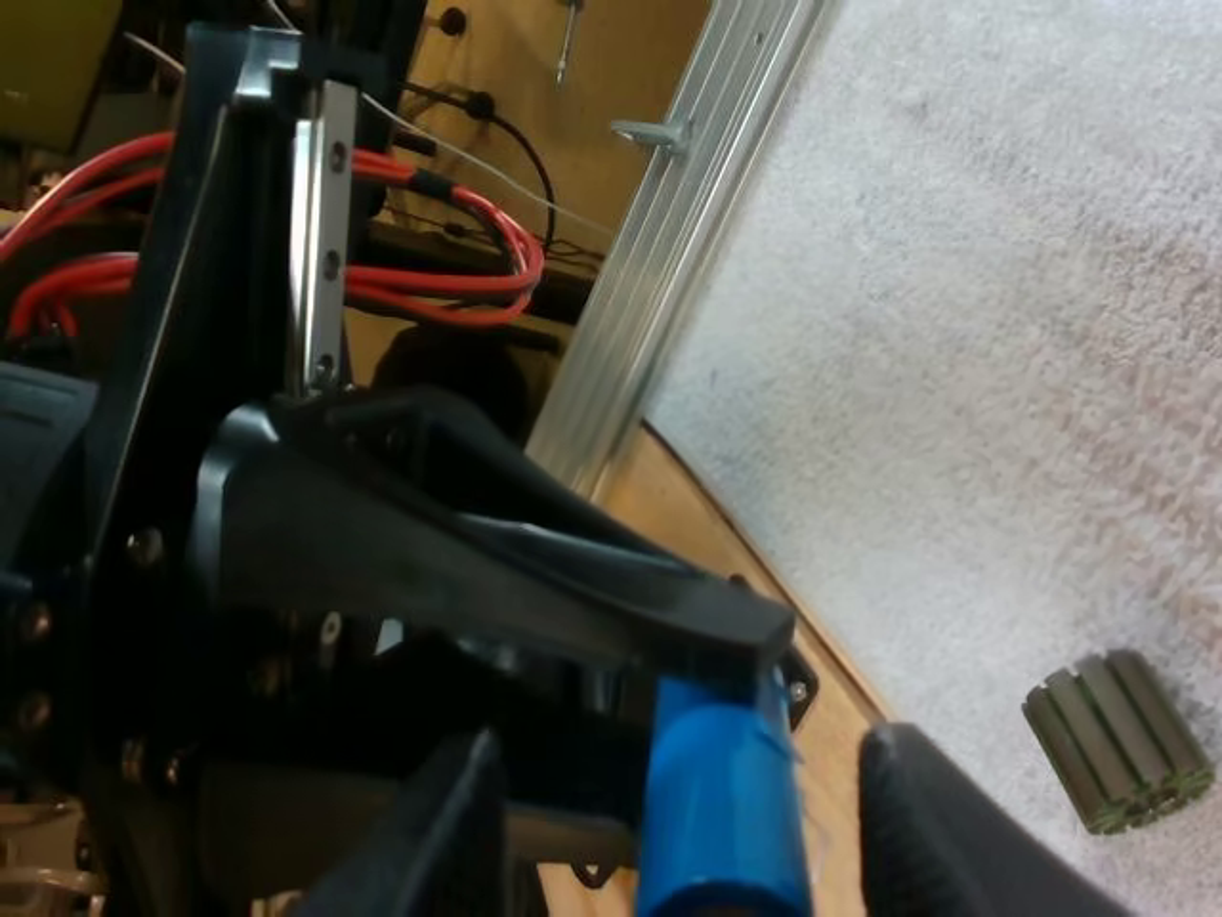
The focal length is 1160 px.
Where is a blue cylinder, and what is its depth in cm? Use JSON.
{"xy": [722, 807], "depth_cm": 12.3}
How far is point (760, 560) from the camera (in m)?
0.540
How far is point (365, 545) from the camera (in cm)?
15.2
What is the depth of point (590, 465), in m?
0.666
